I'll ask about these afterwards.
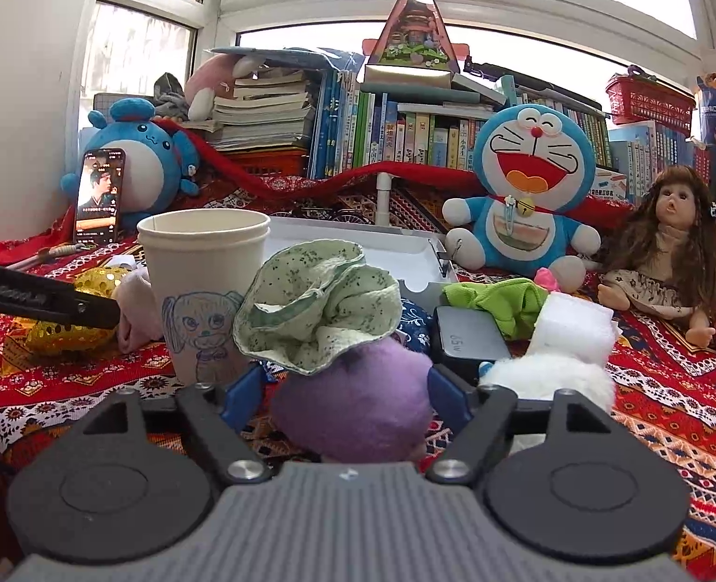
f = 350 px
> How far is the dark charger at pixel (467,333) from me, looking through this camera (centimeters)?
The estimated depth of the dark charger at pixel (467,333) from the camera is 20.5 centimeters.
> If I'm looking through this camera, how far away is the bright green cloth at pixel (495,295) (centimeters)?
The bright green cloth at pixel (495,295) appears at a camera distance of 23.4 centimeters.
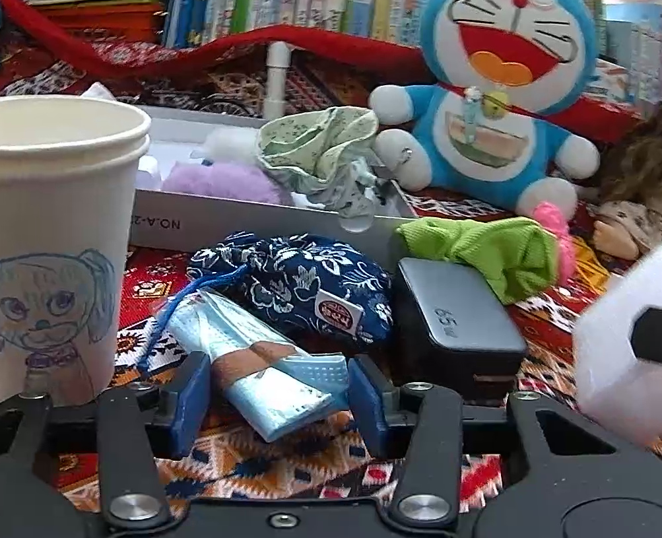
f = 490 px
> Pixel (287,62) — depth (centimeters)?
Seen from the camera, pixel (287,62) lies at a depth of 50.6 centimeters.
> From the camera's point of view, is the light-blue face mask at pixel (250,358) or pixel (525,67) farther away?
Seen from the camera, of pixel (525,67) and the light-blue face mask at pixel (250,358) the further one is pixel (525,67).
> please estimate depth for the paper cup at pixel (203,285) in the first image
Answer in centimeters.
The camera is separated from the paper cup at pixel (203,285) in the first image by 16.2 centimeters.
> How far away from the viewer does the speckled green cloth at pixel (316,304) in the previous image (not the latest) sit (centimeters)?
The camera is separated from the speckled green cloth at pixel (316,304) in the previous image (not the latest) by 14.7 centimeters.
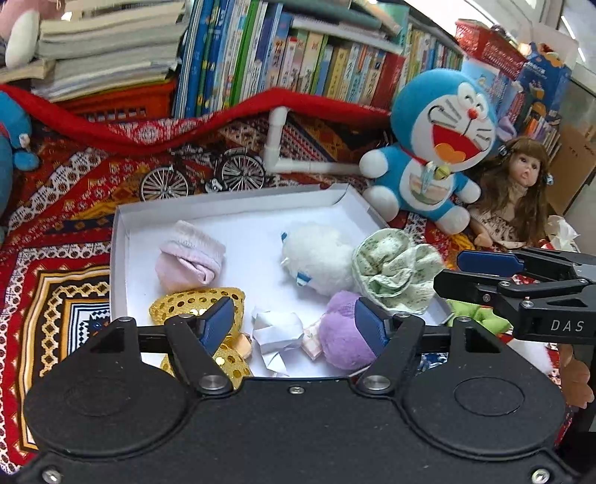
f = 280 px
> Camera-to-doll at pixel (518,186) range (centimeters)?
From the lens, the doll at pixel (518,186) is about 39.9 centimeters away.
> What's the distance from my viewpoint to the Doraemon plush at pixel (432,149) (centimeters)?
The scene depth at the Doraemon plush at pixel (432,149) is 33.0 centimeters.
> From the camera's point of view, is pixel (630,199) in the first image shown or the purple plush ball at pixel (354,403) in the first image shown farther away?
Measured from the camera, the farther of the purple plush ball at pixel (354,403) in the first image shown and pixel (630,199) in the first image shown is pixel (630,199) in the first image shown.
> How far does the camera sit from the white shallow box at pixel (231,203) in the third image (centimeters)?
Relative to the camera, the white shallow box at pixel (231,203) in the third image sits at a depth of 31.5 centimeters.
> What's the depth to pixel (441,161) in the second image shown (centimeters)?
The camera sees pixel (441,161) in the second image shown at a depth of 44.4 centimeters.
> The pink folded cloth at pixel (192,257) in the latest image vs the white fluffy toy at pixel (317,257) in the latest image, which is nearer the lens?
In the comparison between the pink folded cloth at pixel (192,257) in the latest image and the white fluffy toy at pixel (317,257) in the latest image, the closer to the camera is the pink folded cloth.
